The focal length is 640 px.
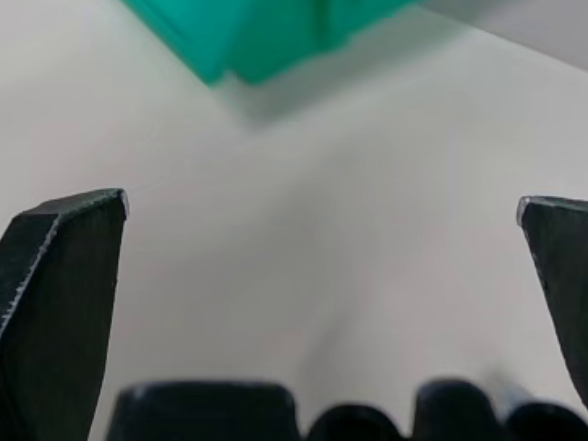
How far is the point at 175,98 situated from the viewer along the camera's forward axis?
0.756 ft

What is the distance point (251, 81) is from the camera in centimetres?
21.0

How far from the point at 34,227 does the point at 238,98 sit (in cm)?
16.4

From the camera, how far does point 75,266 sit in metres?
0.077

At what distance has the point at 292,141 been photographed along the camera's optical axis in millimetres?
217

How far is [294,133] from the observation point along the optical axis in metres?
0.219

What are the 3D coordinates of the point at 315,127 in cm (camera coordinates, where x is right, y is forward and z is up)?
(0.7, 22.1, 3.2)

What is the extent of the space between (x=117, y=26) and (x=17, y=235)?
20.0 cm

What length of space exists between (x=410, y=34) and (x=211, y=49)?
92 millimetres

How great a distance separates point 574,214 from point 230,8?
0.127 m

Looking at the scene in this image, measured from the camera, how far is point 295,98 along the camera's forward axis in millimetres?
230

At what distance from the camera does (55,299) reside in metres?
0.070

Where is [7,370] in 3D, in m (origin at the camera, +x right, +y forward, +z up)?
(-0.026, 0.059, -0.014)

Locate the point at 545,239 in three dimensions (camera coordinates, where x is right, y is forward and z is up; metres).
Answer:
(0.038, 0.098, -0.003)

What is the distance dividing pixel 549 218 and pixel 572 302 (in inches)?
0.55

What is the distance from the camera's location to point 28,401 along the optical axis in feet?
0.204

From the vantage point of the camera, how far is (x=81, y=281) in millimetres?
79
